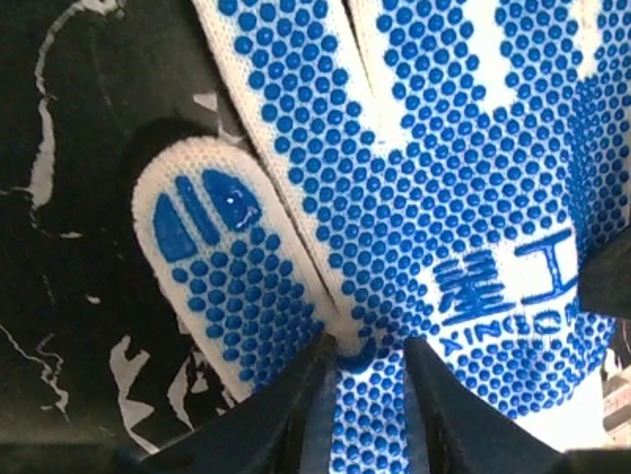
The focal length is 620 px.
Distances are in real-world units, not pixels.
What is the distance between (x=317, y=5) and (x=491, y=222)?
0.064m

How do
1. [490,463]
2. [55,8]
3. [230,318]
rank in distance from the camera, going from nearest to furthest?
[490,463] < [55,8] < [230,318]

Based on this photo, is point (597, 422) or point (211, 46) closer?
point (211, 46)

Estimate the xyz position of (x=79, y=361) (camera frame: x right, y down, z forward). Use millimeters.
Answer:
(-49, 26, 132)

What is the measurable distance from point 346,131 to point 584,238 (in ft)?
0.238

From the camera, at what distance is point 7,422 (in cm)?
13.0

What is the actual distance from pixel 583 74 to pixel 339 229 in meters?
0.069

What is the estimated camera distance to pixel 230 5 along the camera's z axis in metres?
0.117

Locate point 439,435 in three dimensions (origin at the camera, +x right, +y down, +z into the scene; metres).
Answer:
(0.017, 0.028, 0.084)

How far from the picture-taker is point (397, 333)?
0.150m

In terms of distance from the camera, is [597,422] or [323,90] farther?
[597,422]

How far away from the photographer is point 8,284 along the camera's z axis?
0.401 feet

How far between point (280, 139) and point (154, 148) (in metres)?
0.025

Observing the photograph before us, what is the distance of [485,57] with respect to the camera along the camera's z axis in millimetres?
134

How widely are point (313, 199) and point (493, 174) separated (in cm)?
4.3

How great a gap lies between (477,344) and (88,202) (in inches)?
3.84

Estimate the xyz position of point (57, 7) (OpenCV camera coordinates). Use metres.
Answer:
(-0.044, -0.039, 0.111)

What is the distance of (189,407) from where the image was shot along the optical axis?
0.472ft

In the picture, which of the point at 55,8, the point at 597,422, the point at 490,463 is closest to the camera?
the point at 490,463

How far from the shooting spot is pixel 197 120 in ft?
0.410

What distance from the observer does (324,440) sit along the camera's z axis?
12.1 centimetres

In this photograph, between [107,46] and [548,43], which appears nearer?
[107,46]

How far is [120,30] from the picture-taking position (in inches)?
4.55
